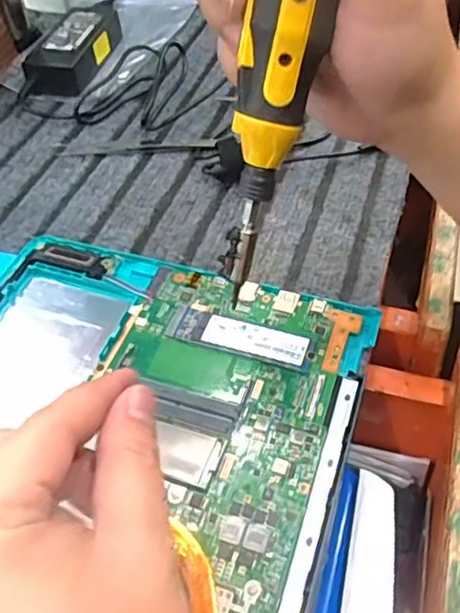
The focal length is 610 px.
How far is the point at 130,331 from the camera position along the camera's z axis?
14.13 inches

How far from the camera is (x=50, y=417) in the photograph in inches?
8.44

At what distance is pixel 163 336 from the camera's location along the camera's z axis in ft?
1.177

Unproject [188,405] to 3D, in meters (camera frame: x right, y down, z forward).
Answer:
(-0.020, 0.049, 0.328)

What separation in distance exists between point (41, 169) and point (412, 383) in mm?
316

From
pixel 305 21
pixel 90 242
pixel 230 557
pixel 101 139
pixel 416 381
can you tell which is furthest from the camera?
pixel 101 139

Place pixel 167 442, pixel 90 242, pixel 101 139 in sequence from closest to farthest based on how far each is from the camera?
pixel 167 442 → pixel 90 242 → pixel 101 139

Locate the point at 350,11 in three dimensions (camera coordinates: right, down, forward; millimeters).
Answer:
(45, -112, 216)

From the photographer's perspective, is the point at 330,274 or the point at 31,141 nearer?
the point at 330,274

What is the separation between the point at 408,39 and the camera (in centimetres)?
21.4

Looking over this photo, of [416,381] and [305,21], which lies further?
[416,381]

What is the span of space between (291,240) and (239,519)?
18.3cm

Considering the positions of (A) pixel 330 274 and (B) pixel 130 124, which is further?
(B) pixel 130 124

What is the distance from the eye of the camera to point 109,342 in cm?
36.0

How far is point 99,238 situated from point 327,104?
20.3 centimetres

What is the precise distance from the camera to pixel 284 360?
13.38 inches

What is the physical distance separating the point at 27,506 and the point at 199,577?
0.373ft

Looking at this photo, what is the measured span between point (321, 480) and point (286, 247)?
6.27 inches

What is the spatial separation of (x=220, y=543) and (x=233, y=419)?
0.189 ft

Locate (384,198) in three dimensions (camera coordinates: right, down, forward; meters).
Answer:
(0.111, -0.078, 0.424)

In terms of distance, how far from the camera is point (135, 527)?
0.203 m

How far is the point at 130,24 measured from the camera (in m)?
0.605

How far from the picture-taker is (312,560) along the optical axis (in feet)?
0.911
